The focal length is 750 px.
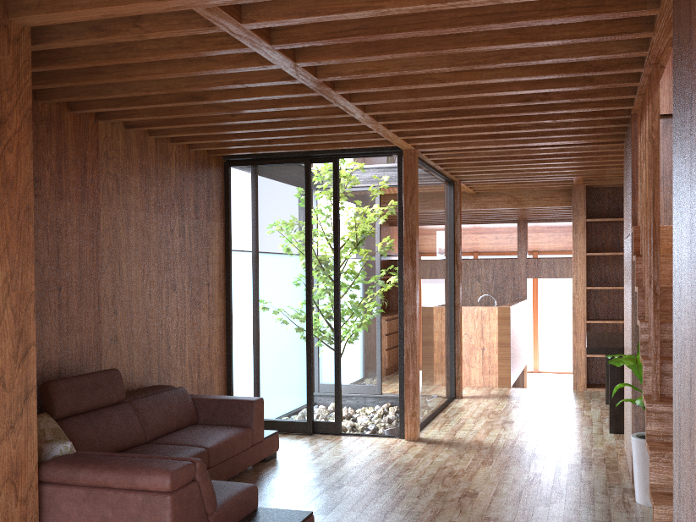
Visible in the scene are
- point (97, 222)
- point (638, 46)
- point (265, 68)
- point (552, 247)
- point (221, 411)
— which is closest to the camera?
point (638, 46)

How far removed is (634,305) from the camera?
15.0 ft

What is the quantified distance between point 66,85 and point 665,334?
10.9ft

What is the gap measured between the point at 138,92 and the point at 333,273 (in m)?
2.49

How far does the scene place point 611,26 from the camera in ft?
10.1

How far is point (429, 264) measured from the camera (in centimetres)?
675

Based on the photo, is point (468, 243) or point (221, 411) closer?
point (221, 411)

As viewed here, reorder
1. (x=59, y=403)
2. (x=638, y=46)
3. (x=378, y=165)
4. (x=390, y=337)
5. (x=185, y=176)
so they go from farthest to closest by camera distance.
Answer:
(x=390, y=337) → (x=378, y=165) → (x=185, y=176) → (x=59, y=403) → (x=638, y=46)

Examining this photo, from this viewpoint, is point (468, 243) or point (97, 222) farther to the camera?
point (468, 243)

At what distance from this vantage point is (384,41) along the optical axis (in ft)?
11.1

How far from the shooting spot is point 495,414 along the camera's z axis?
6.88m

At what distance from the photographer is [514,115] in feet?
15.2

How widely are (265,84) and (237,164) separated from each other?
254cm

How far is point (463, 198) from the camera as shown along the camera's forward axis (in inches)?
359

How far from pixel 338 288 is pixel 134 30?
130 inches

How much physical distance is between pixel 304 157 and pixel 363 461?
251 cm

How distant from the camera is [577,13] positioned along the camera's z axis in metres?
2.86

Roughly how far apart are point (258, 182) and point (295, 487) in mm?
2714

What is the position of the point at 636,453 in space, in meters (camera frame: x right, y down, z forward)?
(1.63, 1.09, 4.13)

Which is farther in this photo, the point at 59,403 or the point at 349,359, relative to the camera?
the point at 349,359

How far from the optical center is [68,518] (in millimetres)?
3035

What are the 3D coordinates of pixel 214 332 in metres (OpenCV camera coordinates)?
(-1.09, 0.58, 6.20)

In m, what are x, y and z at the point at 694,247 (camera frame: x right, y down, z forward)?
(0.87, -0.03, 1.84)
